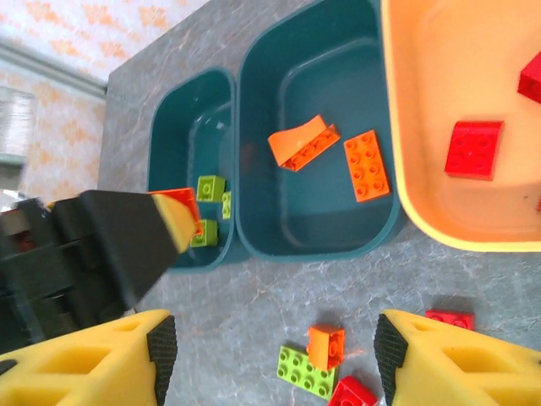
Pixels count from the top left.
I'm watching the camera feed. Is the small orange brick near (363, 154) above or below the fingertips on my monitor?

above

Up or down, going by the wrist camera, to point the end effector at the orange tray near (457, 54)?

up

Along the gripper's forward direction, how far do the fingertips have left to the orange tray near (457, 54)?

24.2 centimetres

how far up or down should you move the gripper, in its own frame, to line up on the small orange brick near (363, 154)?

2.6 centimetres down

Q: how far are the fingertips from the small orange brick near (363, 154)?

25.2 centimetres

